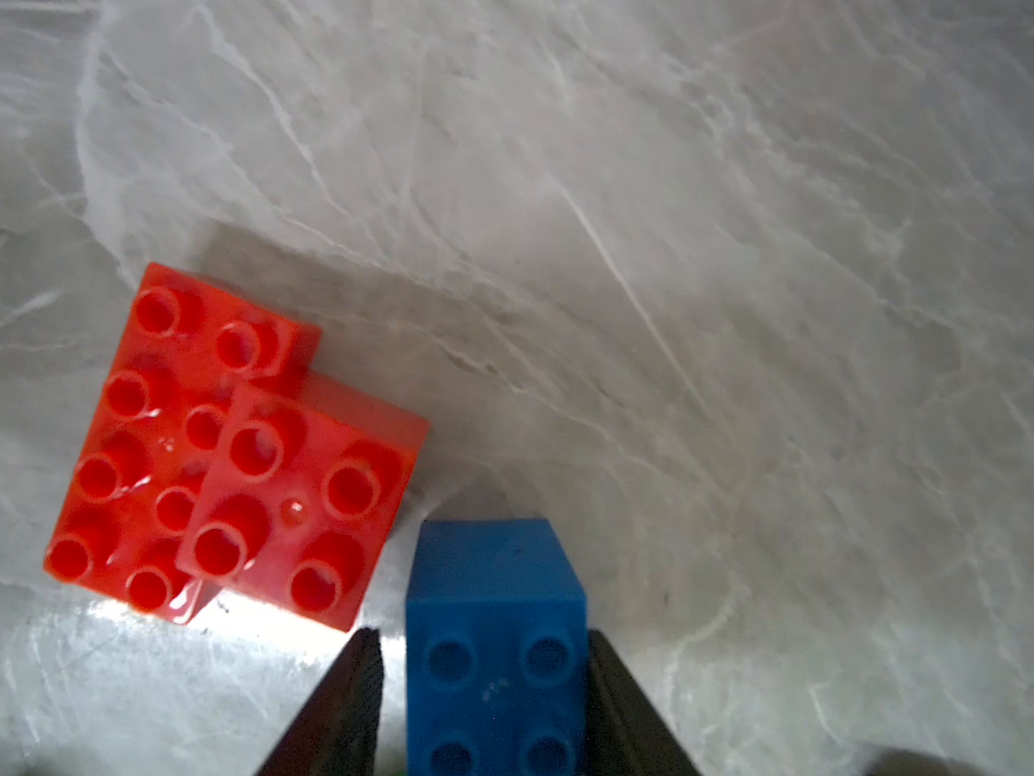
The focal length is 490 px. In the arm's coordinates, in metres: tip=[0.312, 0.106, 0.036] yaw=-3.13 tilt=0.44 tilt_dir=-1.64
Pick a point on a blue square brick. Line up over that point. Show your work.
Blue square brick: pixel (494, 668)
Going straight down, the gripper lands at: (479, 658)
Error right in the image ~ 0.002 m
Error up in the image ~ 0.006 m (as if seen from straight overhead; perspective puts the point's pixel below the landing spot)
Image right, in the arm's axes = (cos(yaw), sin(yaw)) = (cos(-3.13), sin(-3.13)) = (-1.000, -0.012)
Image up, in the arm's axes = (-sin(yaw), cos(yaw)) = (0.012, -1.000)
Move = error right * image right + error up * image up = 0.002 * (-1.000, -0.012) + 0.006 * (0.012, -1.000) = (-0.002, -0.006) m
Target = tip + move = (0.312, 0.106) + (-0.002, -0.006) = (0.310, 0.100) m
Distance to move = sqrt((-0.002)**2 + (-0.006)**2) = 0.006 m
Lined up before moving (within 0.02 m)? 0.006 < 0.02, so yes
